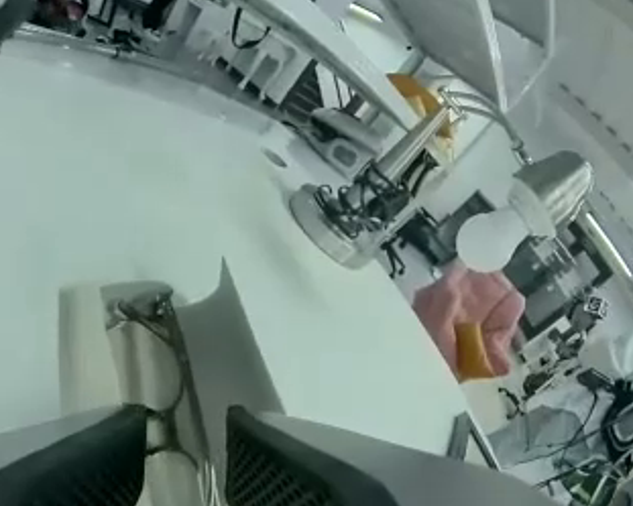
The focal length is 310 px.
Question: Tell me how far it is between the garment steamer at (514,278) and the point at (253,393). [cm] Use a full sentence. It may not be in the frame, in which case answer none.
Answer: none

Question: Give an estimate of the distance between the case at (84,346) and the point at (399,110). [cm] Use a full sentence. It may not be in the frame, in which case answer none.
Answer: The point at (399,110) lies at a distance from the case at (84,346) of about 105.1 cm.

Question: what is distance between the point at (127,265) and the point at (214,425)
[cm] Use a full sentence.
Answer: The point at (127,265) and the point at (214,425) are 11.9 cm apart.

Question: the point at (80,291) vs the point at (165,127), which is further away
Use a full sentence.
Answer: Out of the point at (80,291) and the point at (165,127), the one further from the camera is the point at (165,127).

